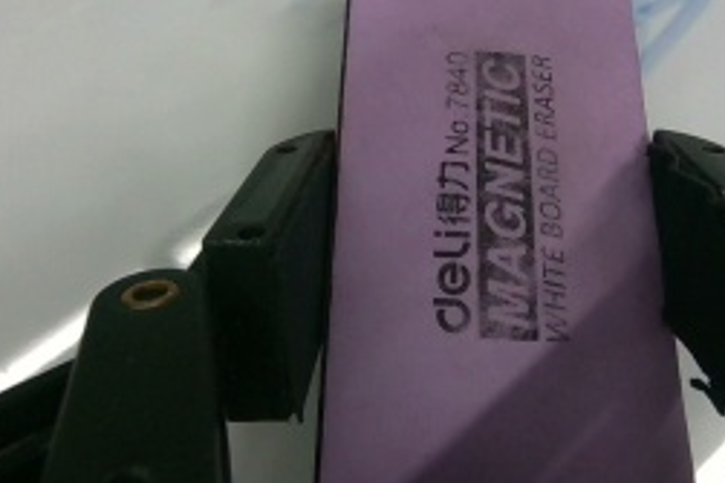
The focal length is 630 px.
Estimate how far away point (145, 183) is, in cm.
12.5
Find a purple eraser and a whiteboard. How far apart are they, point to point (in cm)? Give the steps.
Purple eraser: pixel (504, 380), depth ≈ 7.8 cm
Whiteboard: pixel (82, 4), depth ≈ 13.9 cm
Gap in the image plane ≈ 10.7 cm
Depth gap = 13.9 - 7.8 = 6.1 cm
Total distance = sqrt(gap in the image plane^2 + depth gap^2) = sqrt(10.7^2 + 6.1^2) = 12.3 cm
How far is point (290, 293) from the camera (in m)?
0.071
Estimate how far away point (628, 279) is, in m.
0.084
